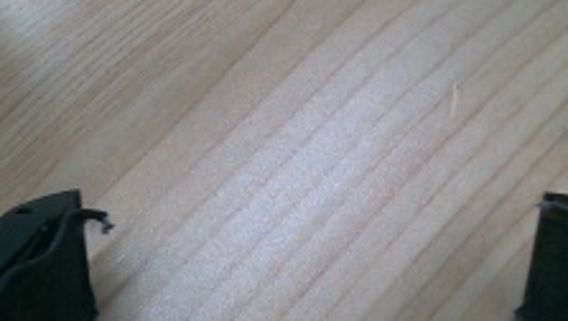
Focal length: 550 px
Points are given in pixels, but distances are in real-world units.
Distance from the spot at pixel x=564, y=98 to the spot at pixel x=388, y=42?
around 0.040 m
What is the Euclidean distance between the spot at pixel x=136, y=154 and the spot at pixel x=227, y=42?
around 0.035 m
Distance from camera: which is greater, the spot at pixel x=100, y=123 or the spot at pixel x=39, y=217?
the spot at pixel x=100, y=123
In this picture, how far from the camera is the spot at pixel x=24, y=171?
around 0.111 m
